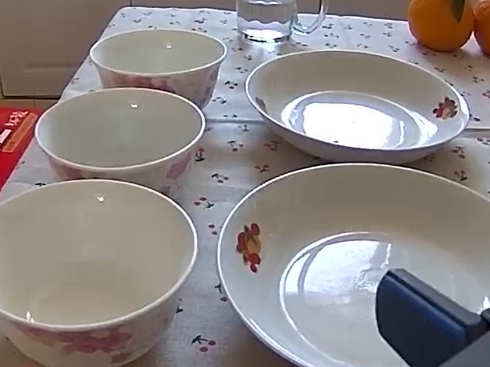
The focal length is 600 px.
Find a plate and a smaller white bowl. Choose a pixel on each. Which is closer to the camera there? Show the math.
Plate: pixel (307, 246), depth ≈ 33.9 cm
Smaller white bowl: pixel (134, 135), depth ≈ 41.7 cm
Comparison: 33.9 < 41.7
Answer: plate
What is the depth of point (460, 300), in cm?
29.7
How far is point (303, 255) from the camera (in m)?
0.334
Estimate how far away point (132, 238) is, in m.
0.308
